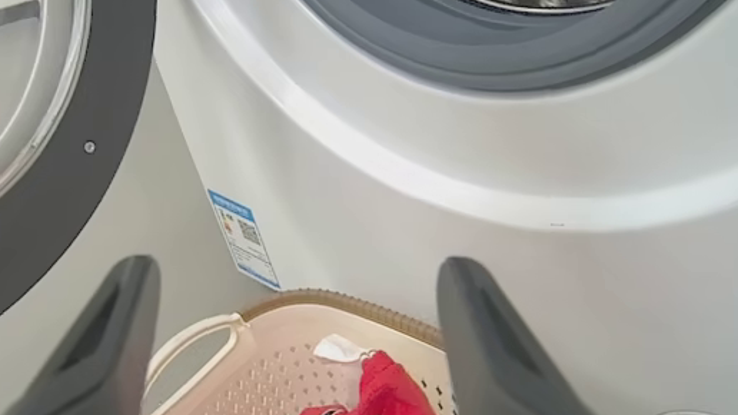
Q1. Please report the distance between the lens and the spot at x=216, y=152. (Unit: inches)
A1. Roughly 22.9 inches.

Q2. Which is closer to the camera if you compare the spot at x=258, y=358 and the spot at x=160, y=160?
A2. The spot at x=258, y=358.

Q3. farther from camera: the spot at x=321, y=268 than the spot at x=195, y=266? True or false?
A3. False.

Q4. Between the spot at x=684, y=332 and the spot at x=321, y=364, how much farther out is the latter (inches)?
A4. Roughly 6.5 inches.

